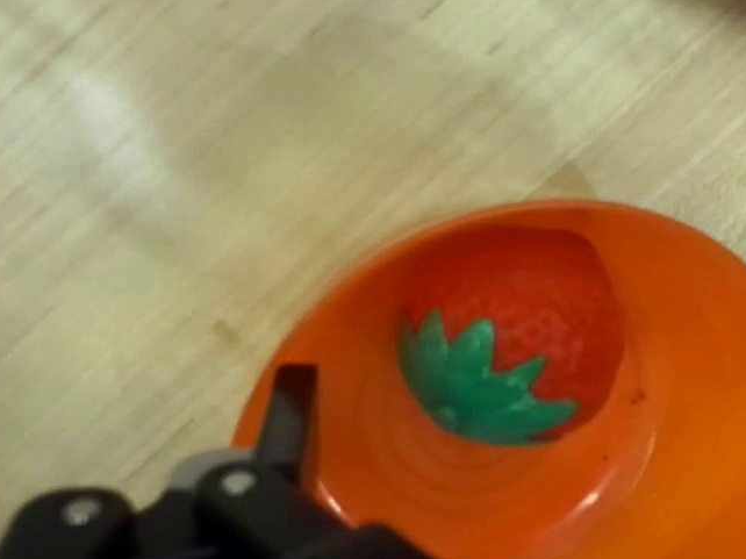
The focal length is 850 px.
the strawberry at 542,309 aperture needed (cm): 4.9
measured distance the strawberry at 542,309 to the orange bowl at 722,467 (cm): 6.3
